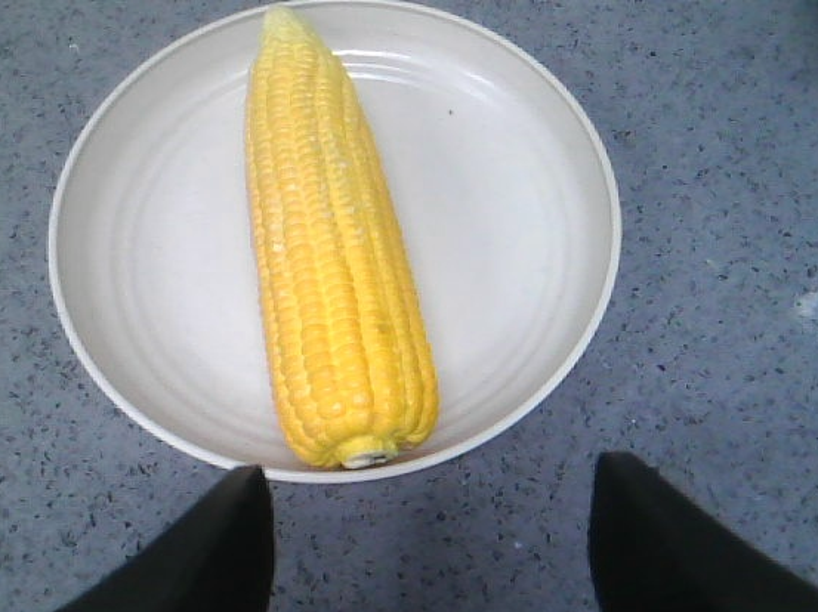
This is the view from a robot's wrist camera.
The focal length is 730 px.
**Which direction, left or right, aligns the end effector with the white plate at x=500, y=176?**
right

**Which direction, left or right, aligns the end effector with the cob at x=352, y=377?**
left

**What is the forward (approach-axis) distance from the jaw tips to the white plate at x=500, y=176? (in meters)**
0.183 meters

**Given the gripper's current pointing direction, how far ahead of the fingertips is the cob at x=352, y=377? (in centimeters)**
8.0 centimeters

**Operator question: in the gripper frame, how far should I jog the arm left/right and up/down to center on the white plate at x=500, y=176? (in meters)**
right by 0.030 meters; up by 0.021 meters

